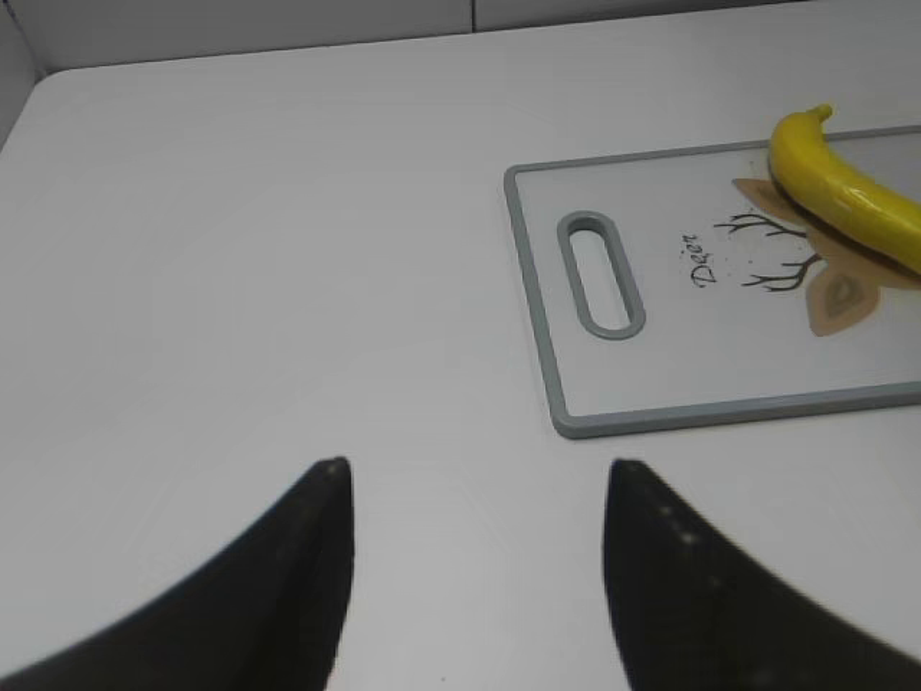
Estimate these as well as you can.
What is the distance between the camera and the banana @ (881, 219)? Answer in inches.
16.5 inches from the camera.

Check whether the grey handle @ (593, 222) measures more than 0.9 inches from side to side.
Yes

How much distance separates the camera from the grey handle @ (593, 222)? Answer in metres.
Around 0.482 metres.

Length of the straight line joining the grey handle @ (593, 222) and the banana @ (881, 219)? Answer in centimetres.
17.0 centimetres or so.

